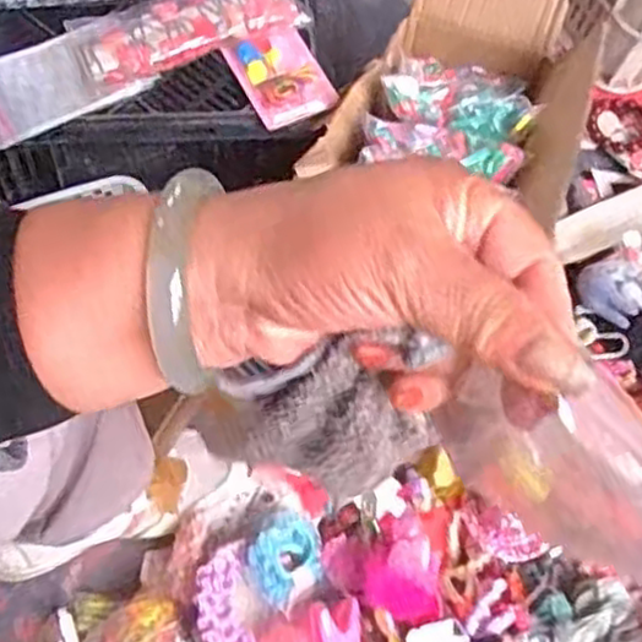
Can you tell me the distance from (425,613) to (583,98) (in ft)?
1.49

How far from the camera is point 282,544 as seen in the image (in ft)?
2.48

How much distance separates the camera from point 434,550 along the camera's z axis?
804 mm

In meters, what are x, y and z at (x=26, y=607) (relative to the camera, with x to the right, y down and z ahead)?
(-0.263, 0.247, 0.766)

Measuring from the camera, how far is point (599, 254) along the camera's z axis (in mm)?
912

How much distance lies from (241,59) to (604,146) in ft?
1.54

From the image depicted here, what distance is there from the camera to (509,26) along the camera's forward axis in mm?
822

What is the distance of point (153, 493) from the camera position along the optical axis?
745 millimetres

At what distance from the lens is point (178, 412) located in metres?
0.70

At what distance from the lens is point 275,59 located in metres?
0.79

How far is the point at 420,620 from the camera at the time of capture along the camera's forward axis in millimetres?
742

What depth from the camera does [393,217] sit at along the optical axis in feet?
0.81

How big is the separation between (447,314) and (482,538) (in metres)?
0.59

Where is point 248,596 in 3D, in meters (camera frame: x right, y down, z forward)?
(-0.064, 0.219, 0.729)

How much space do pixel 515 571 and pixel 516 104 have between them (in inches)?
15.94

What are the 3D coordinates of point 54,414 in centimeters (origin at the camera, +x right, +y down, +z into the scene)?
(-10.3, 3.5, 32.0)
